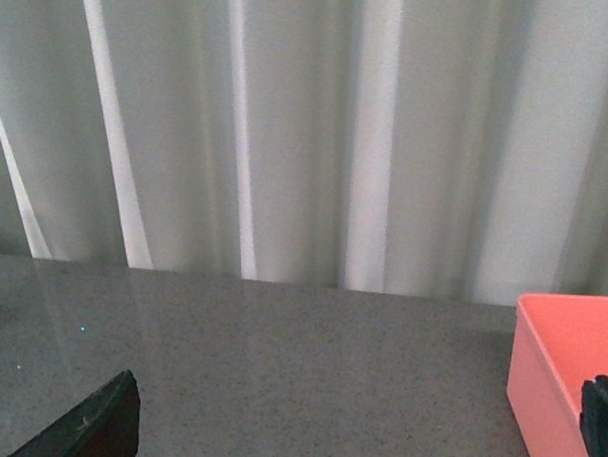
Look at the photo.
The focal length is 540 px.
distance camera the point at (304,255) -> About 689 millimeters.
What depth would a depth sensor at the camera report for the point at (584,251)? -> Close to 631 millimeters.
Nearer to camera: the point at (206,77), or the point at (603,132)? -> The point at (603,132) is nearer the lens.
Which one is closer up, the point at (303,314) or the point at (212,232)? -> The point at (303,314) is in front.
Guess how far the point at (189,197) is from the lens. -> Estimated at 692 millimeters.
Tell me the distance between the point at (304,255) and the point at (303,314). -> I'd say 92 millimeters.
